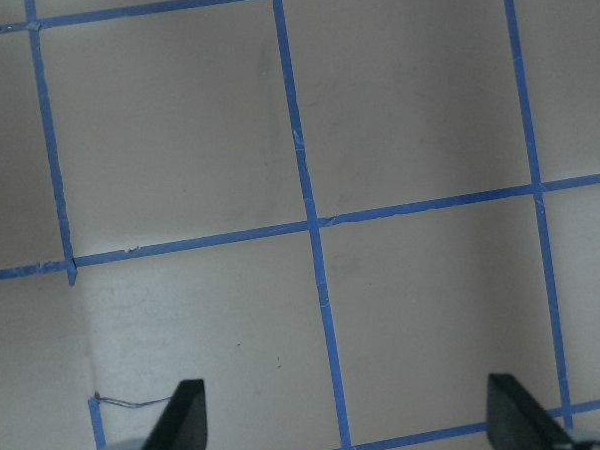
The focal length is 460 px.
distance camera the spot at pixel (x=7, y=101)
It's about 0.461 m away.
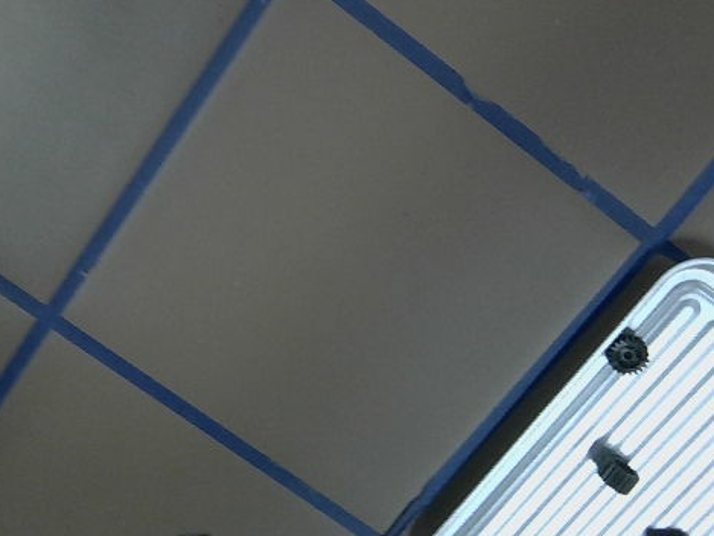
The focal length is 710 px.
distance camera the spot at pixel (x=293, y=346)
It's about 0.405 m away.
